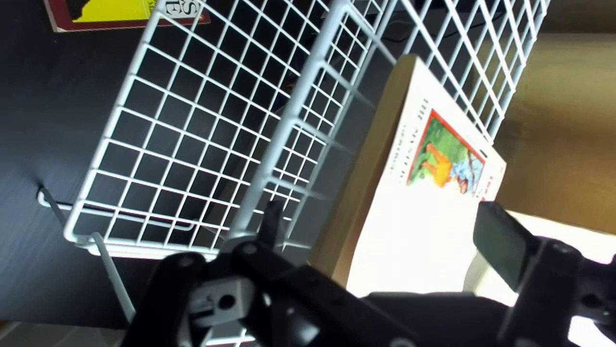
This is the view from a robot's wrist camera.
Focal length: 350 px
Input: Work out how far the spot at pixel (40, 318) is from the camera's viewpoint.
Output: About 17.8 inches
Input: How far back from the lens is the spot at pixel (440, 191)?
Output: About 8.3 inches
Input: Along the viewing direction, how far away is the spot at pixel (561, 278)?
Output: About 3.6 inches
